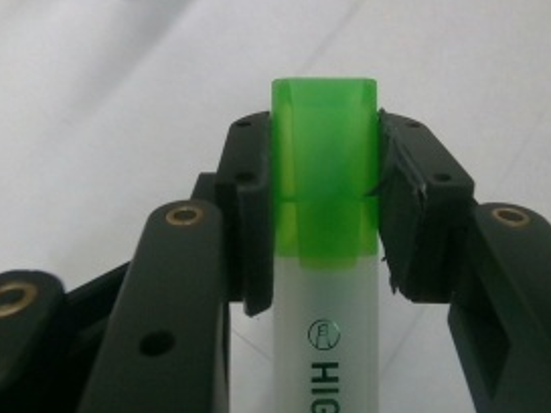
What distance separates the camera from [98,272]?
0.555ft

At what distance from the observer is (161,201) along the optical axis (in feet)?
0.579

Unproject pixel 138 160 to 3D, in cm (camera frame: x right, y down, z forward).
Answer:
(-5.6, -1.9, 18.1)

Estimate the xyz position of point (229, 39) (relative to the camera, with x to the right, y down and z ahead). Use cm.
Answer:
(-2.0, -7.5, 19.5)

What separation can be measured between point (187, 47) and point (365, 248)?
0.473 feet

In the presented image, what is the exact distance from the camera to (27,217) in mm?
177

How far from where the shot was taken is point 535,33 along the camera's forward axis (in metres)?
0.188

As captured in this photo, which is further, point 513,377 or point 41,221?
point 41,221

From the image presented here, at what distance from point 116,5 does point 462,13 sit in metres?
0.158

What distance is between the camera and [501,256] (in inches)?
2.67

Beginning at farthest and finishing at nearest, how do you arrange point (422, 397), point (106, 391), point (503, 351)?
point (422, 397) > point (503, 351) > point (106, 391)

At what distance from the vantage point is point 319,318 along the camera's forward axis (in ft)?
0.290

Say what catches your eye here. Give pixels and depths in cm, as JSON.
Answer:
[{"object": "highlighter", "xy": [325, 183], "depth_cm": 8.7}]

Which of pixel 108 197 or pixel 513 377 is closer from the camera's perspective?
pixel 513 377

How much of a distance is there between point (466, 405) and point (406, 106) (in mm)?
116

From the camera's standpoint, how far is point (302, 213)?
88 millimetres

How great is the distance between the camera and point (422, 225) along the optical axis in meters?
0.081

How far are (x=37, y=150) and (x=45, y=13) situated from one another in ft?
0.227
